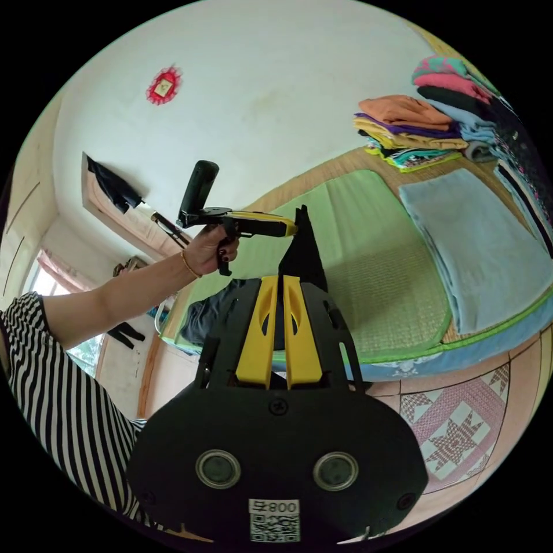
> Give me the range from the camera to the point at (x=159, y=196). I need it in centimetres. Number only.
148.2
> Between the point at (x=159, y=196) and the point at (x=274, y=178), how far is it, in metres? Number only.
1.351
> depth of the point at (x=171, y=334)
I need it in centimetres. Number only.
115.6
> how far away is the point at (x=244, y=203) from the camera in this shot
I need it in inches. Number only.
61.1
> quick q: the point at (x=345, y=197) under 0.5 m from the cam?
No
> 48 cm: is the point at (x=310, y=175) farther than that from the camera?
Yes
